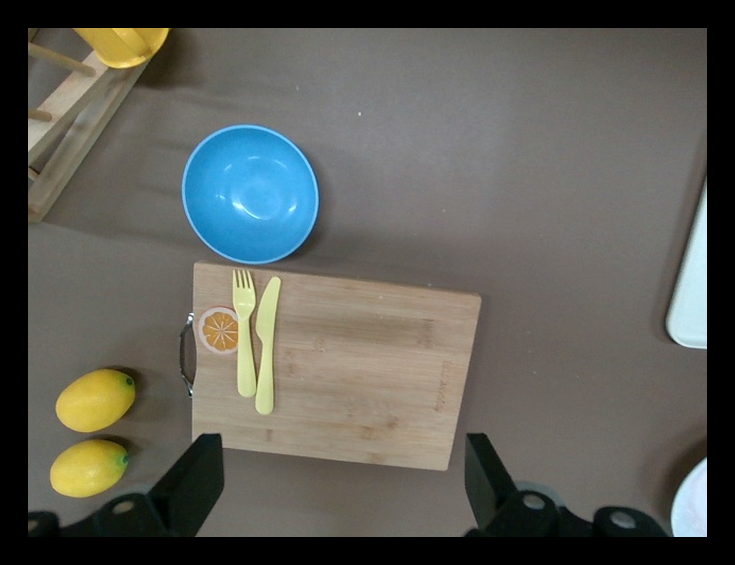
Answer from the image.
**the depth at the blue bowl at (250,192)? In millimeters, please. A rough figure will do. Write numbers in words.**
Four hundred forty-one millimetres.

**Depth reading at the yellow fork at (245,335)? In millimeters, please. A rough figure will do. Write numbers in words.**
Four hundred seventy-five millimetres.

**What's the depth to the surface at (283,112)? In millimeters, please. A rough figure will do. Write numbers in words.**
Four hundred thirty-two millimetres.

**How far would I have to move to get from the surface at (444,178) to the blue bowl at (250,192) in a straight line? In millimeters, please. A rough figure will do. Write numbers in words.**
Two hundred ten millimetres.

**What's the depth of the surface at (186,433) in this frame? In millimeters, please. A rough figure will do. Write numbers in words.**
Five hundred thirty-one millimetres.

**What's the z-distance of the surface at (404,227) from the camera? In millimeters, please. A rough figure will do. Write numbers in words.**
Four hundred sixty-three millimetres.

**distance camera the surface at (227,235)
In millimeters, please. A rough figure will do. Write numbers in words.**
Four hundred thirty-two millimetres.

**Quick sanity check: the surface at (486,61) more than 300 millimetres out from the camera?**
Yep.

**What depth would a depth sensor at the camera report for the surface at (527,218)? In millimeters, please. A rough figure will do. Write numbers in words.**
Four hundred sixty-one millimetres.

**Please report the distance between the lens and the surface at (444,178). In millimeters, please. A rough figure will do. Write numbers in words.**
Four hundred fifty millimetres.

